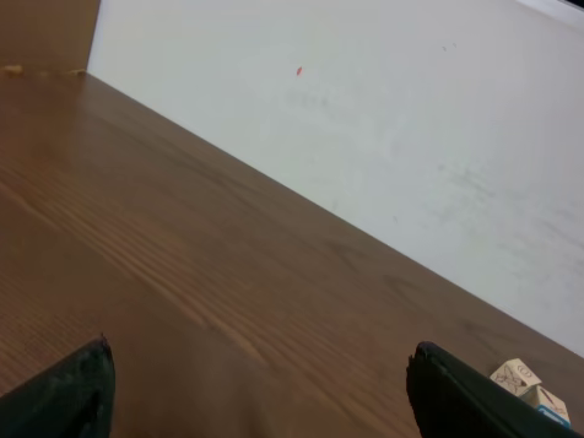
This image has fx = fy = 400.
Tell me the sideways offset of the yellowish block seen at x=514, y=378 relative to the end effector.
26.7 centimeters right

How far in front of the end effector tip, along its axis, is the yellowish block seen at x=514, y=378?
23.1 centimeters

